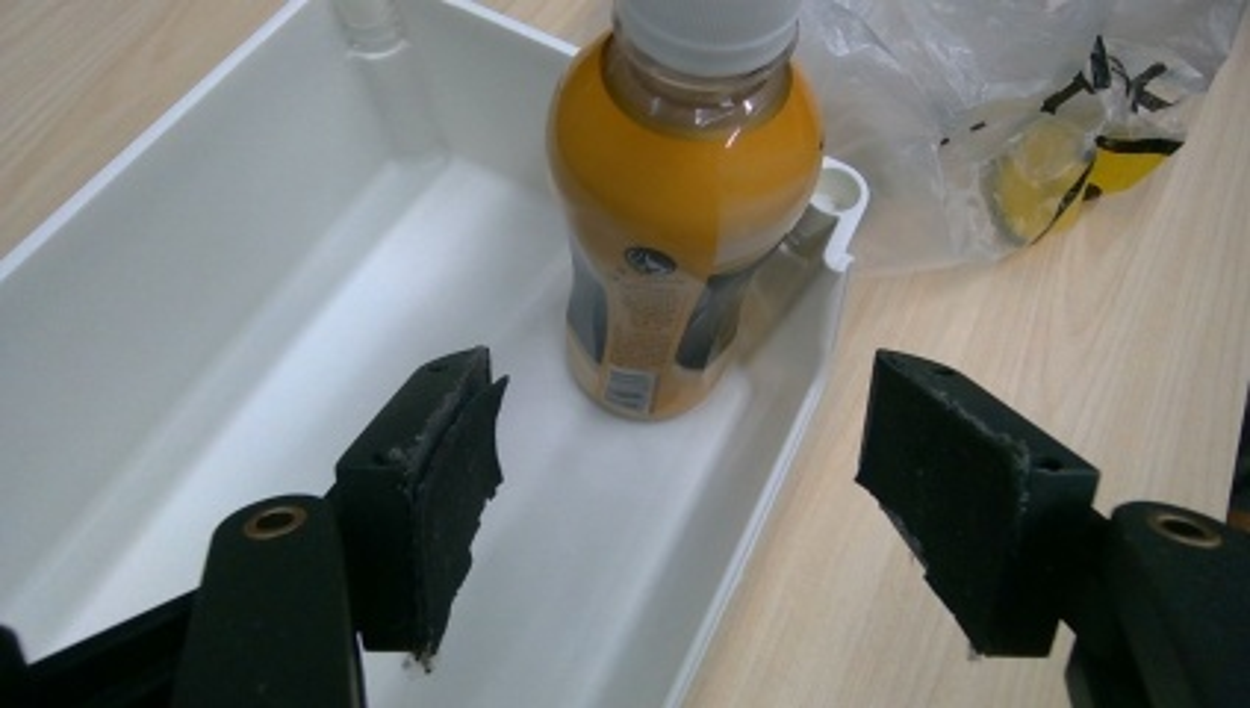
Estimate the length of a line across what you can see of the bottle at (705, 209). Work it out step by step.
Real size ≈ 4.9 cm
Endpoints: (564, 209), (803, 209)
Size in pixels = 803 - 564 = 239 px
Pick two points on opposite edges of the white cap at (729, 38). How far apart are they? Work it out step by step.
Real size ≈ 2.7 cm
Endpoints: (626, 38), (794, 38)
Size in pixels = 794 - 626 = 168 px
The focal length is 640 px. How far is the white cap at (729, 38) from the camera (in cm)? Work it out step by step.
Distance from the camera = focal length × real size / size in pixels = 640 × 2.7 / 168 = 10.3 cm
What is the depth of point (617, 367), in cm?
20.0
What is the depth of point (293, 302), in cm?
25.1
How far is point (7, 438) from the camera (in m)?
0.184
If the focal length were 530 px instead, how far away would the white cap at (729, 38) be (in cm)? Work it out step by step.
Distance from the camera = focal length × real size / size in pixels = 530 × 2.7 / 168 = 8.5 cm
